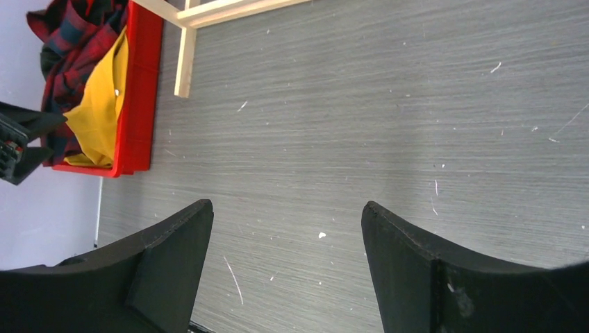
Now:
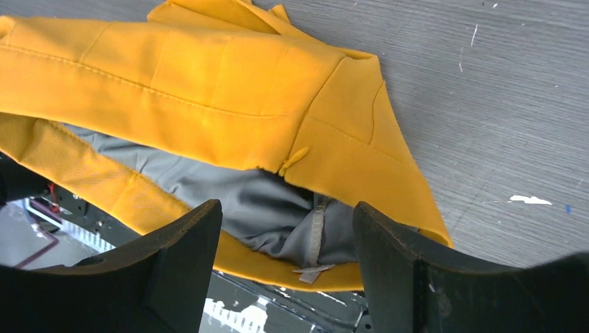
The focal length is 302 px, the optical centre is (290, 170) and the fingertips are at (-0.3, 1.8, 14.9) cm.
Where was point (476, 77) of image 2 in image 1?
[450, 217]
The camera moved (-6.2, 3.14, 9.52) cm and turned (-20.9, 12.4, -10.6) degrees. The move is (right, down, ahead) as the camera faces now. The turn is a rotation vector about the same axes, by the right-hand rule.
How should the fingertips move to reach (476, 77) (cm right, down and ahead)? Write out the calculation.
Same point in image 1: (450, 217)
Lens distortion: small
Without the rotation = (450, 217) rotated by (20.9, -12.4, 10.6) degrees = (373, 127)
Parallax in x = 373 - 476 = -103 px
Pixels from centre = 373 - 290 = 83 px
Depth = (focal length × move right - pixels from centre × move ahead) / parallax = (302 × (-6.2) - 83 × 9.52) / (-103) = (-1872.4 - 790.16) / (-103) = -2662.56 / (-103) = 25.9 cm
Right of the camera ≈ 16.2 cm
Down from the camera ≈ -8.1 cm
Offset = (right, down, depth) - fingertips = (16.2, -8.1, 25.9) - (-0.3, 1.8, 14.9) = (16.5, -9.9, 11.0) cm
Between the fingers? no
